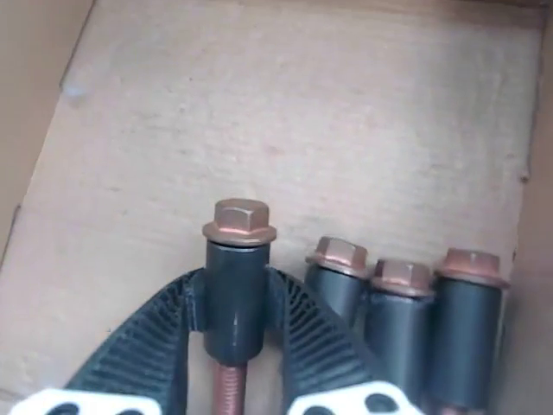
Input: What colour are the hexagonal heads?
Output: They are a coppery brown colour.
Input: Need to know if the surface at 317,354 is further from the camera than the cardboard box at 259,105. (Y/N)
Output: N.
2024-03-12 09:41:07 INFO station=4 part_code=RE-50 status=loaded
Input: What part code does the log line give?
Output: RE-50
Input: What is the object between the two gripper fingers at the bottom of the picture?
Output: It is a hex-head bolt with a dark sleeve around it.
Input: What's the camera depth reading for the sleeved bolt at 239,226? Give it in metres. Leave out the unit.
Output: 0.109
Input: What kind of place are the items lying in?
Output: Inside an open box
